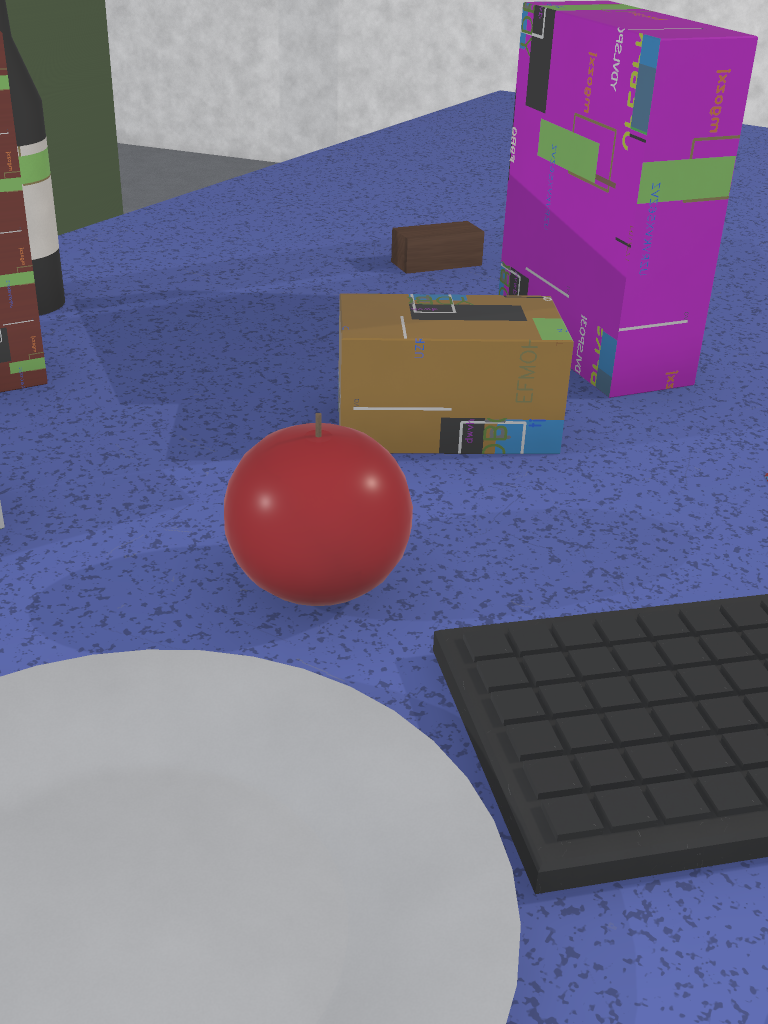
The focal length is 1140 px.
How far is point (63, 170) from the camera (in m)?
2.593
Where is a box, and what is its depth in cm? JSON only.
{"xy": [454, 372], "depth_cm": 60.8}
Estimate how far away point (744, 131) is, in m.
1.389
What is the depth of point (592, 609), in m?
0.509
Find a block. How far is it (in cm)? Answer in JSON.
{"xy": [437, 246], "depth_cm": 89.4}
